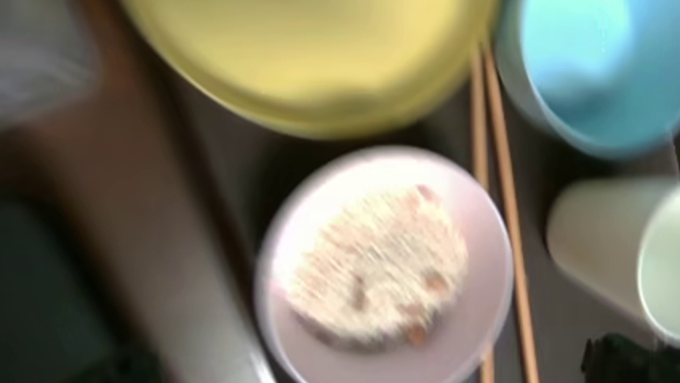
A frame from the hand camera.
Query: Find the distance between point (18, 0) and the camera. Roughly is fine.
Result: 22 cm
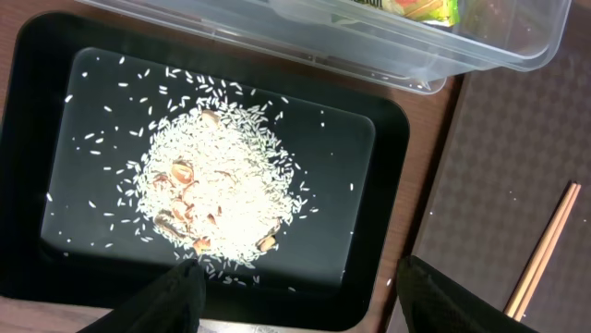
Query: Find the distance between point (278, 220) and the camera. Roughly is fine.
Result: 26 cm
